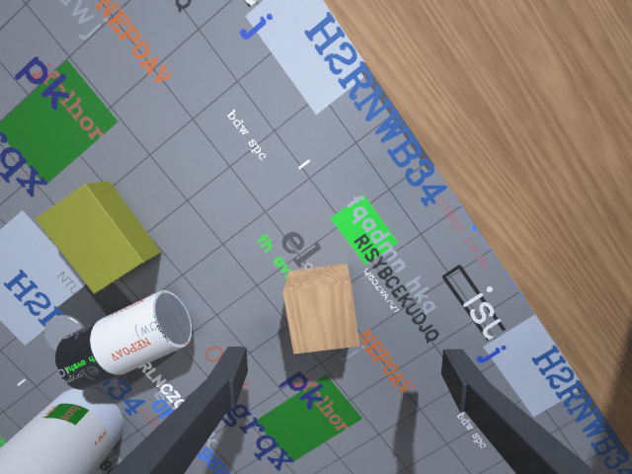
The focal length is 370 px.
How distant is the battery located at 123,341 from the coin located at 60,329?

6.4 cm

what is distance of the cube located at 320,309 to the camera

17.9 cm

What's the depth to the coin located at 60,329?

21.9 cm

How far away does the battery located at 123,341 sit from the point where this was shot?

18.6 cm

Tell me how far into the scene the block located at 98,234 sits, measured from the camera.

18.6 cm

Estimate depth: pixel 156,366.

22.5 cm

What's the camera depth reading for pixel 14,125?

19.6 cm

